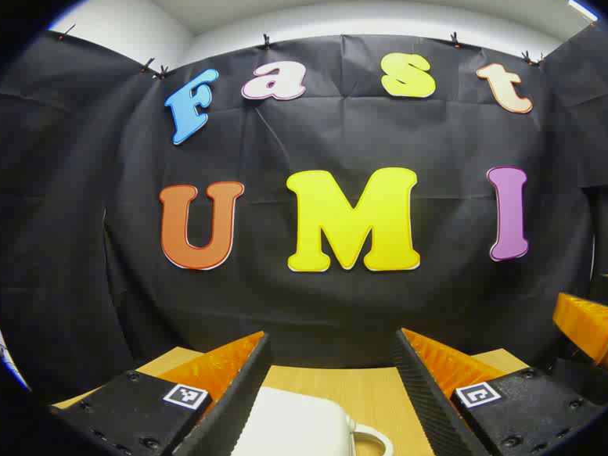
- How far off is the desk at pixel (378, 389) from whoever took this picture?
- About 0.480 meters.
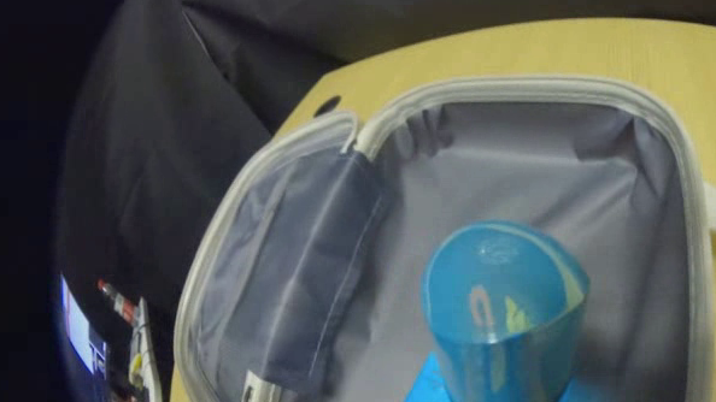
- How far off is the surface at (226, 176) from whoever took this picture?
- About 0.669 meters.
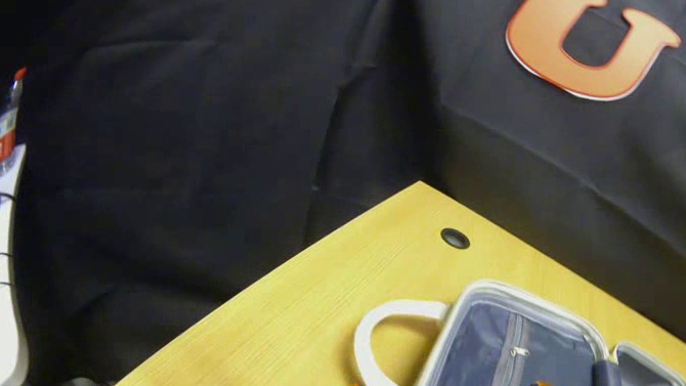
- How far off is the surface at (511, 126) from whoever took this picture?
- About 0.538 meters.
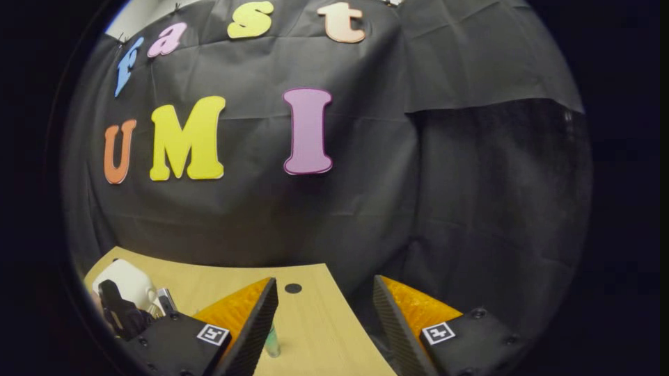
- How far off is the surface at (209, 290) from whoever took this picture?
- About 0.542 meters.
